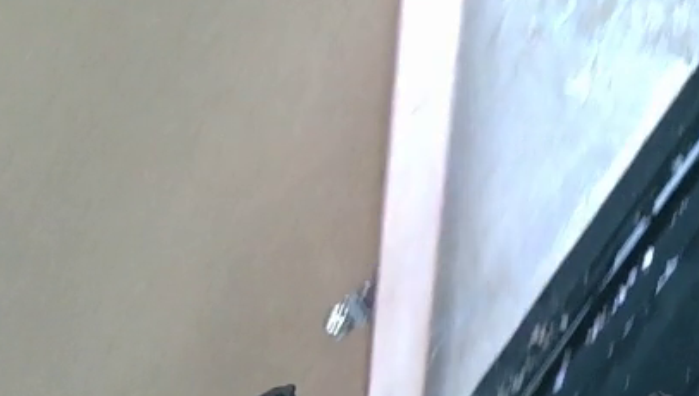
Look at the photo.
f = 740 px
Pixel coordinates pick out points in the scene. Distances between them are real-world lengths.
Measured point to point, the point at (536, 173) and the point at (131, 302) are 0.12 m apart.
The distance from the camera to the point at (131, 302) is 0.21 m.
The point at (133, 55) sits 0.21 m from the camera.
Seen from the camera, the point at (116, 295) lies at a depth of 0.21 m.
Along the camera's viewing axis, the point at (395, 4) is 0.21 m out.
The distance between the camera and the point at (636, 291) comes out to 0.22 m.
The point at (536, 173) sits 0.21 m from the camera.
